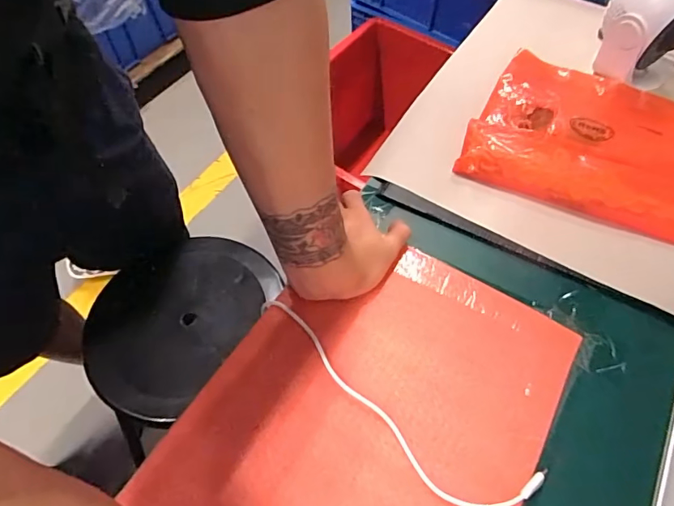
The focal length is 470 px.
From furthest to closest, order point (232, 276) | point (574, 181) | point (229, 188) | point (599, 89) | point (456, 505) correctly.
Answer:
1. point (229, 188)
2. point (232, 276)
3. point (599, 89)
4. point (574, 181)
5. point (456, 505)

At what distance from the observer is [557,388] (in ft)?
1.264

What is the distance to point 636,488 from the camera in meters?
0.352

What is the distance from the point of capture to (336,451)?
367 millimetres

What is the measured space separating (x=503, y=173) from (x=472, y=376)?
0.230m

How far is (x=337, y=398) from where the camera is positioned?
1.269 ft

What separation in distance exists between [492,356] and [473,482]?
0.104 m

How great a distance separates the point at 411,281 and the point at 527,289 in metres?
0.116

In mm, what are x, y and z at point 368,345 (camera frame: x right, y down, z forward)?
(28, 81, 412)

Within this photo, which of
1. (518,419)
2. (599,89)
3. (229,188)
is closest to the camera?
(518,419)

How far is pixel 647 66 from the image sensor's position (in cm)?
58.8

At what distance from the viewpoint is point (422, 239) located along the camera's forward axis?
1.554ft

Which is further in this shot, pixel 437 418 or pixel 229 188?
pixel 229 188

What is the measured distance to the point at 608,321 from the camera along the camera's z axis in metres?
0.419

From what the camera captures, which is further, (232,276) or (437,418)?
(232,276)

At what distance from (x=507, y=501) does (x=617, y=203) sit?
0.317 metres

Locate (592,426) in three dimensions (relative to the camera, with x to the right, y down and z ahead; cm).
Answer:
(21.3, 14.5, 38.0)

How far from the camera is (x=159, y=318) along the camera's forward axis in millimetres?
774

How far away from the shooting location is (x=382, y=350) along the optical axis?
410 mm

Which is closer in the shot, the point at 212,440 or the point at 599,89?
the point at 212,440

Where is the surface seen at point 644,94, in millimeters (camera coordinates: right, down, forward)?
(382, -197, 554)

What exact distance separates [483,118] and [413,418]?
1.169 ft

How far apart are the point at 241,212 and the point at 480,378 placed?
1.077 meters
